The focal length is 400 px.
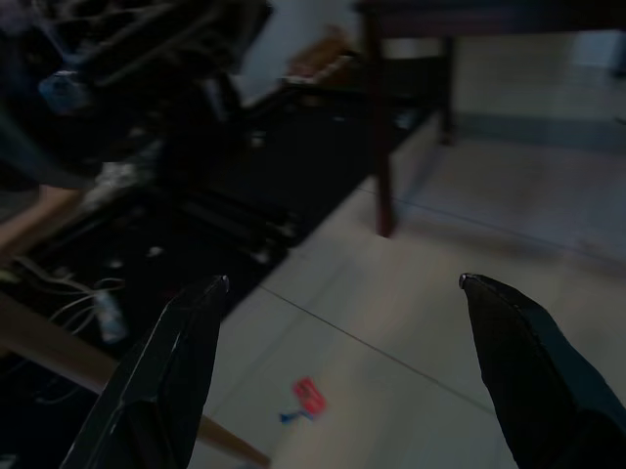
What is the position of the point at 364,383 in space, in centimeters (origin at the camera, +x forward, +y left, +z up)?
(85.9, -11.4, -33.6)

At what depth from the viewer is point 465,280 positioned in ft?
0.367

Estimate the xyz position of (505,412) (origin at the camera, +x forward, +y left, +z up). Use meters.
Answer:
(0.087, -0.043, -0.041)

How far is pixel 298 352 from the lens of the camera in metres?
0.939

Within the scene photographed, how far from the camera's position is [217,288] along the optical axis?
0.104m

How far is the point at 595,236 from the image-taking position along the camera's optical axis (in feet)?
3.132

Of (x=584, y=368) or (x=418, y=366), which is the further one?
(x=418, y=366)

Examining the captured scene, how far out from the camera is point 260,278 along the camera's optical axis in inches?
43.96

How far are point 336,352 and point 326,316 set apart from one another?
0.337 ft

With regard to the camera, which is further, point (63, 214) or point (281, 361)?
point (281, 361)

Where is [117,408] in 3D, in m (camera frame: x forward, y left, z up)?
(0.064, 0.032, -0.029)

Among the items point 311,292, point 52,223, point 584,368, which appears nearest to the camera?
point 584,368

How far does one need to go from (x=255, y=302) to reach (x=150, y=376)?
1.026 m

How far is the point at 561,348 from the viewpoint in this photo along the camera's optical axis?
0.074 metres

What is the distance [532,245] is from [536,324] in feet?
3.395

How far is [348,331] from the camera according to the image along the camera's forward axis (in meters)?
0.949

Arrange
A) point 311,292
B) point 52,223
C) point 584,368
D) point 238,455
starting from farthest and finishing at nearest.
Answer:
1. point 311,292
2. point 238,455
3. point 52,223
4. point 584,368

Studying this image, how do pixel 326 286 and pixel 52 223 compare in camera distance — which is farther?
pixel 326 286

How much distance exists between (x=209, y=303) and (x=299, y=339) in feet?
2.965

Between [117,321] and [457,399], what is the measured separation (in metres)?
0.881

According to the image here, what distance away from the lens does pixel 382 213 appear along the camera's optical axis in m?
1.058

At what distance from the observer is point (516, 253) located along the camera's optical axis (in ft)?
3.205

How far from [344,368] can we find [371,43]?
2.368ft
